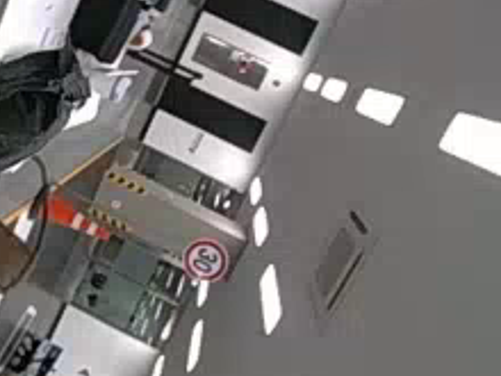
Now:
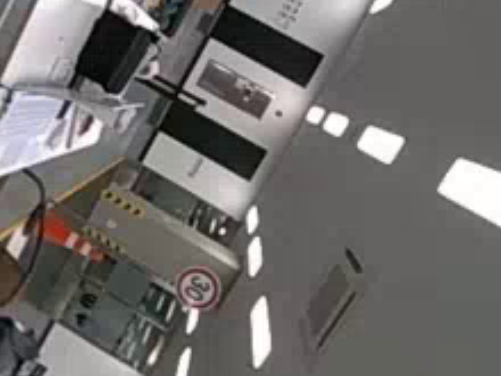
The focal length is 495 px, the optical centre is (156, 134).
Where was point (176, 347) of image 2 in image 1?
[188, 320]
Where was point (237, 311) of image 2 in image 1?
[246, 280]
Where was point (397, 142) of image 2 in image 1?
[397, 102]
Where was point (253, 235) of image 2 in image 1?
[258, 206]
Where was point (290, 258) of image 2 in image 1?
[295, 225]
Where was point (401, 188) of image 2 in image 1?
[402, 148]
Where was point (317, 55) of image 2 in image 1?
[311, 21]
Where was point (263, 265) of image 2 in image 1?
[269, 234]
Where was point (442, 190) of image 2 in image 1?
[443, 145]
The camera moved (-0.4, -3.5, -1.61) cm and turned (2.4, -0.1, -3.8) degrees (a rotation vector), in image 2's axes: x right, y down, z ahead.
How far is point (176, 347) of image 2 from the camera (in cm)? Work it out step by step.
Same point in image 1: (188, 320)
Lens distortion: small
Corrected for the turn = (188, 320) rotated by (-2.4, 0.1, 3.8) degrees = (176, 346)
Parallax in y = 346 - 347 = -1 px, too small to triangulate
Depth by eye: about 891.6 cm
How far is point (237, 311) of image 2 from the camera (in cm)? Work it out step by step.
Same point in image 1: (246, 280)
Lens distortion: small
Corrected for the turn = (246, 280) rotated by (-2.4, 0.1, 3.8) degrees = (237, 309)
Parallax in y = 309 - 311 = -2 px, too small to triangulate
Depth by eye: about 636.8 cm
